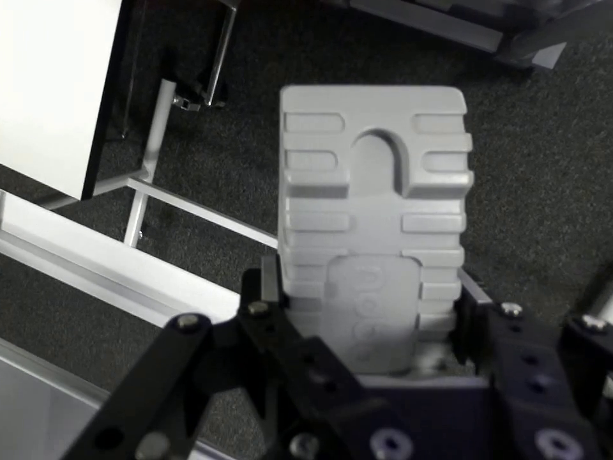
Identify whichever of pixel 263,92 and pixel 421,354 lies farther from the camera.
pixel 263,92
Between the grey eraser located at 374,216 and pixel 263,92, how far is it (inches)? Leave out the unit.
45.7
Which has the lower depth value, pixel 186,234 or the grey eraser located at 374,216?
grey eraser located at 374,216
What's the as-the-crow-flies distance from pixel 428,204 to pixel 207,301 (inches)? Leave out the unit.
22.6
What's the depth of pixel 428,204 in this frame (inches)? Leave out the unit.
5.4
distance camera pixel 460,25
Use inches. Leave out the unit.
40.7
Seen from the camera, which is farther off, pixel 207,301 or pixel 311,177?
pixel 207,301
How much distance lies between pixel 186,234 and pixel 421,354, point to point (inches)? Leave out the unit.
52.2
